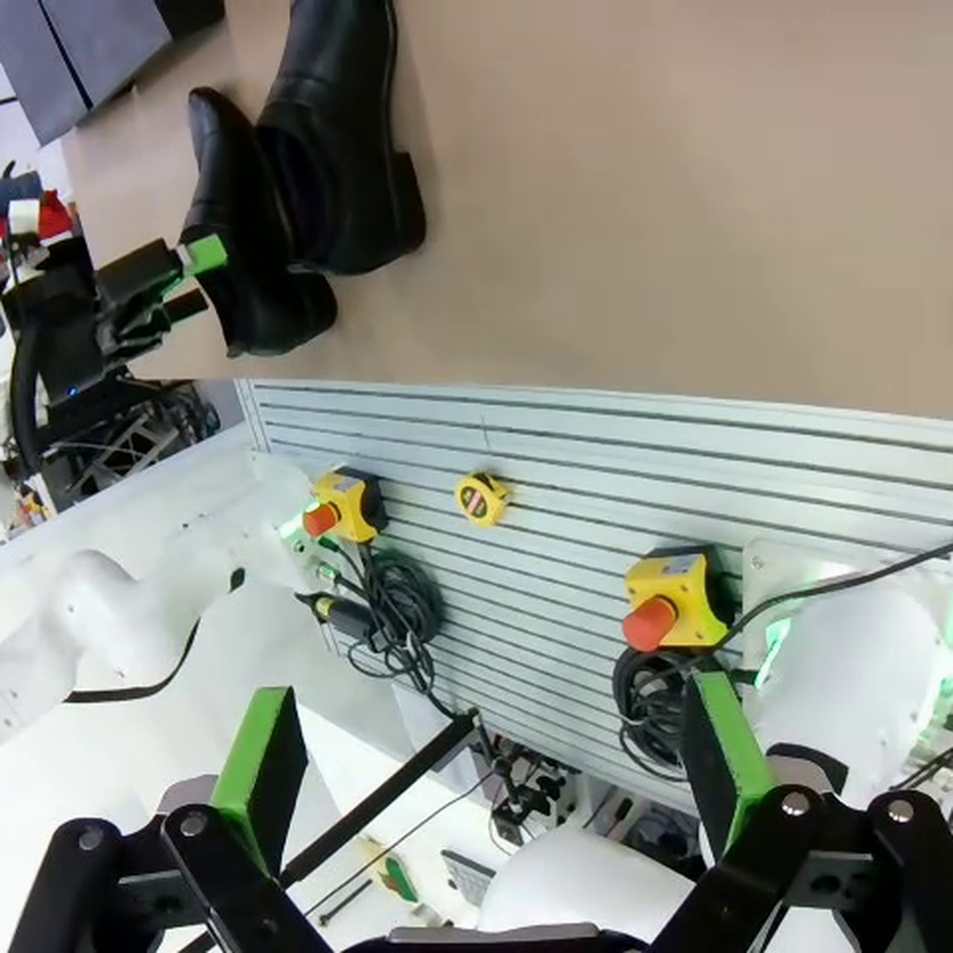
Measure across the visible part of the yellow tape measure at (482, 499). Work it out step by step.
True span ≈ 6.0 cm
Edge pixels: (482, 473), (482, 525)
Span in the image = 525 - 473 = 52 px
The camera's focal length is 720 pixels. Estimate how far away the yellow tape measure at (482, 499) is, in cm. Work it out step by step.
Depth = focal length * true span / span in the image = 720 * 6.0 / 52 = 83.1 cm
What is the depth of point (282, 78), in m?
0.41
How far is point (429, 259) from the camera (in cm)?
52.2
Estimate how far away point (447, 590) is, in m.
0.96
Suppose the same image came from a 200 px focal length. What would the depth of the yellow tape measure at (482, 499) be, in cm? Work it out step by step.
Depth = focal length * true span / span in the image = 200 * 6.0 / 52 = 23.1 cm
